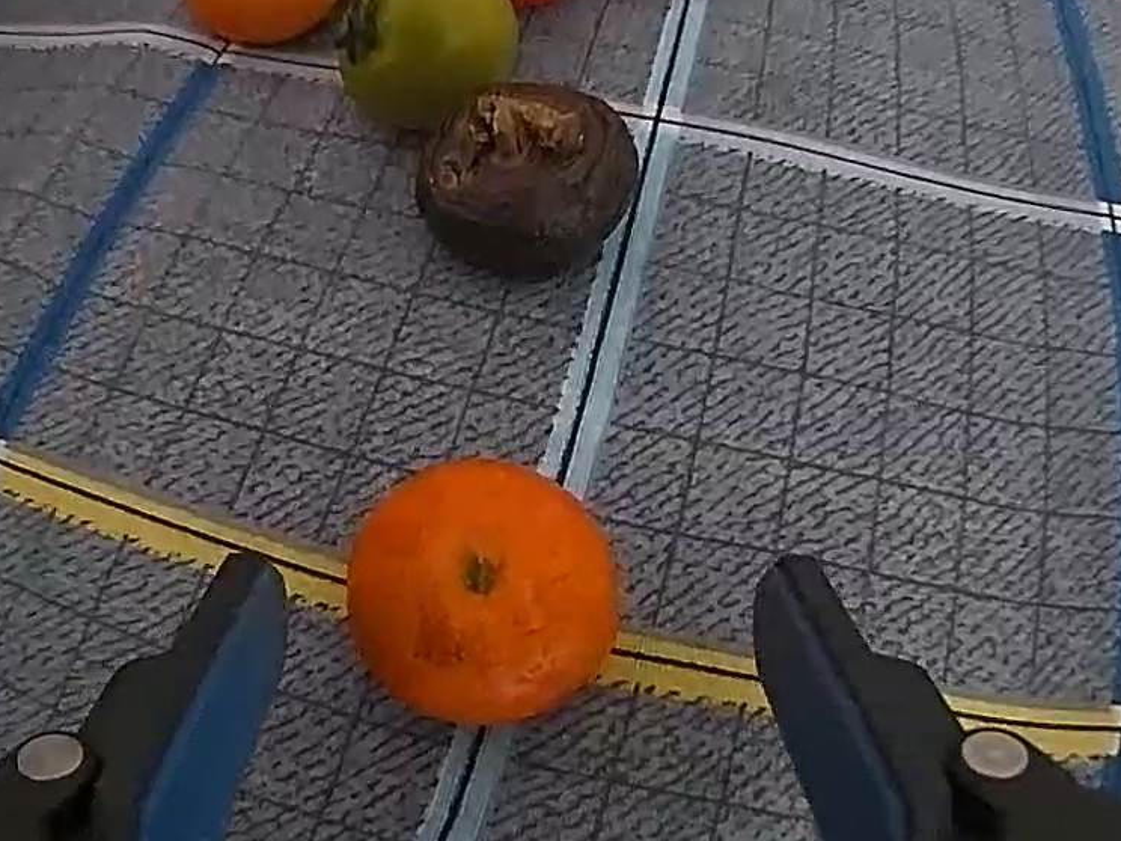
vertically in the picture, does the small dark fruit at (528, 177) go down or up to reach the green fruit at (428, 33)?
Up.
In the robot's view, is the small dark fruit at (528, 177) wider than 0.6 inches?
Yes.
